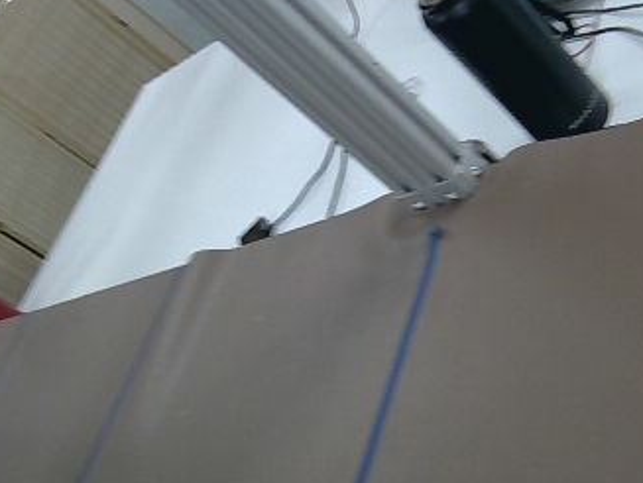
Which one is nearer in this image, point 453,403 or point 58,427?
point 453,403

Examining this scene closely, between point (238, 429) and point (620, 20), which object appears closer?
point (238, 429)

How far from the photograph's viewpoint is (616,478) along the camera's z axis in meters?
0.457

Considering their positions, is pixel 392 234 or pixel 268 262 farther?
pixel 268 262

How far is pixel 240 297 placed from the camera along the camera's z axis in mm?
862

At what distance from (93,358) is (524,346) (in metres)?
0.618

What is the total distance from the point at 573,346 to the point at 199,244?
31.19 inches

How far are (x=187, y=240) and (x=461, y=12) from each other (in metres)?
0.664

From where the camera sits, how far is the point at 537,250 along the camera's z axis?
0.594 meters

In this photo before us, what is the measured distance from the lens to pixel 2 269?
2.074 meters

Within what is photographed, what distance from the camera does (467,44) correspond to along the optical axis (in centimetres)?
75.5

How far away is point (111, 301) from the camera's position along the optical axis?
3.607 ft

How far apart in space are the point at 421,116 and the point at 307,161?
50.7 centimetres

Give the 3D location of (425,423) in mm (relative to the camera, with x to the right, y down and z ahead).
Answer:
(67, 117, 580)

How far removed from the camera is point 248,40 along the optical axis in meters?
0.590

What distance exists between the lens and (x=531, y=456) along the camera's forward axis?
50.4 centimetres

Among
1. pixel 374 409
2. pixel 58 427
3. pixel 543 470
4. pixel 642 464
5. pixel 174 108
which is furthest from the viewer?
pixel 174 108

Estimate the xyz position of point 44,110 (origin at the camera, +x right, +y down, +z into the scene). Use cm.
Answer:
(-68.8, -32.4, 226.2)

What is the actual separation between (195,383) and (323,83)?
339mm

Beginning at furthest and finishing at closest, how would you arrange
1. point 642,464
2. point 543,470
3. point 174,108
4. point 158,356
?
point 174,108 > point 158,356 > point 543,470 > point 642,464

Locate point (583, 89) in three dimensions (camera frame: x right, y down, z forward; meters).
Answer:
(0.223, -0.130, 0.778)

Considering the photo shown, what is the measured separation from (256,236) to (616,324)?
66.2 cm

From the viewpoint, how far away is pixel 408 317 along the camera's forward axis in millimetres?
655
